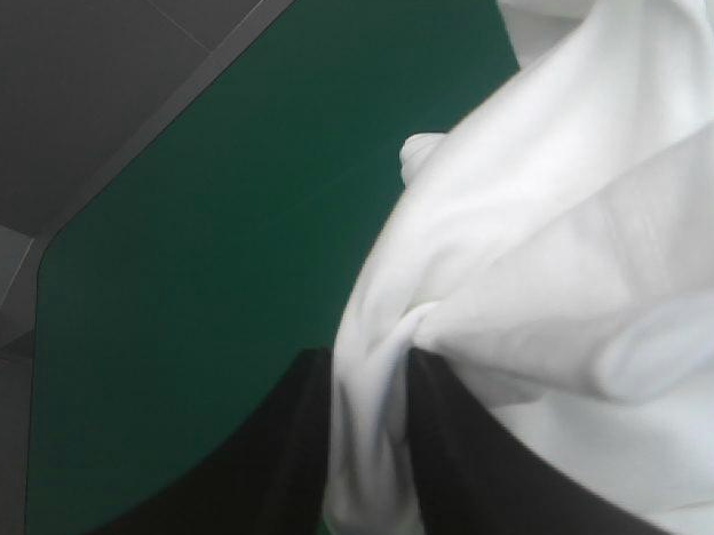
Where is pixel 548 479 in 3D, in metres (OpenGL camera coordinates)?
(0.024, -0.027, -0.074)

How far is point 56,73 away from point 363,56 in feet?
1.291

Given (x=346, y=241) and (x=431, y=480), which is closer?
(x=431, y=480)

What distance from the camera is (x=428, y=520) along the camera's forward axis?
0.326 feet

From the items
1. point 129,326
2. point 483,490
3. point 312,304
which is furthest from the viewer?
point 129,326

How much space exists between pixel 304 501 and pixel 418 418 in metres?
0.026

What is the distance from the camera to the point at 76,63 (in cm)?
58.1

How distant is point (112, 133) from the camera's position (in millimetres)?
657

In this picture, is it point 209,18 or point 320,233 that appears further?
point 209,18

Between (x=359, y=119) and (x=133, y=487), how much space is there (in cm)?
25.0

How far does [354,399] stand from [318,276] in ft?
0.647

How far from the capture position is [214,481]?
0.074 meters

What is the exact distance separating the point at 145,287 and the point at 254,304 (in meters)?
0.118

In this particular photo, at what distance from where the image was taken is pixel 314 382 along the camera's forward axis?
0.102 m

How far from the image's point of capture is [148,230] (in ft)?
1.427

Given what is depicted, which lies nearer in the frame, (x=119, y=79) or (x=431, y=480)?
(x=431, y=480)

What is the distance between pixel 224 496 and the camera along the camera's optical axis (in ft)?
0.229

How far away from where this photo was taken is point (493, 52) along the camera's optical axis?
29.7 centimetres

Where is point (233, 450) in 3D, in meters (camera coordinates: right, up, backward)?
(-0.017, -0.026, -0.082)

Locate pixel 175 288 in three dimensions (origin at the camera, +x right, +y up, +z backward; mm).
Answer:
(-122, -14, -383)

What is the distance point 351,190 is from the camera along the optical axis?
0.319 m

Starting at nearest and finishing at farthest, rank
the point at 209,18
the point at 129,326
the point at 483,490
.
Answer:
the point at 483,490 < the point at 129,326 < the point at 209,18
